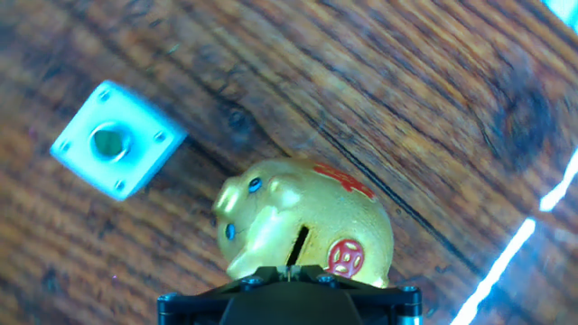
Please tell me the depth of the point at (46, 42) as seen from the camera. Tell me briefly. -> Maybe 16 inches.
Camera-to-point at (415, 140) range? Tell me briefly. -> Estimated at 17 inches.
What's the camera depth reading for the point at (487, 204)? Tell me briefly. -> Looks like 18 inches.
What depth does the camera see the point at (232, 158) at? Answer in a sentence. -> It's 17 inches away.
Are the camera and the point at (107, 308) separated by more than 10 inches? Yes or no? -> yes
What's the distance to the point at (417, 66) from the camera position? Tell me briefly. -> Estimated at 17 inches.
How much distance lies between the point at (46, 42) and the point at (107, 308), point to point? Tell me briefly. -> Around 11 inches, point to point.
